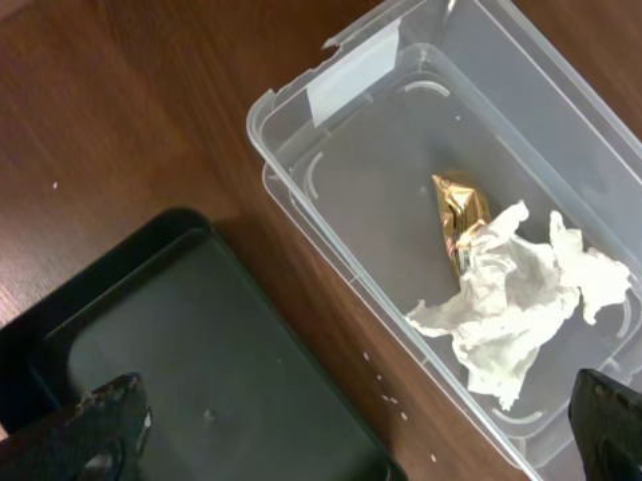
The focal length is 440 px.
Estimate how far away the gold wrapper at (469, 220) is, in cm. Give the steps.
Real size ≈ 4.0 cm
Edge pixels: (441, 226), (490, 217)
Size in the image = sqrt((490 - 441)^2 + (226 - 217)^2) = 50 px
Depth = focal length * real size / size in the image = 440 * 4.0 / 50 = 35.2 cm
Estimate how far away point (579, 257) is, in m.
0.33
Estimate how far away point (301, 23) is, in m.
0.38
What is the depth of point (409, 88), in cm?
37.4
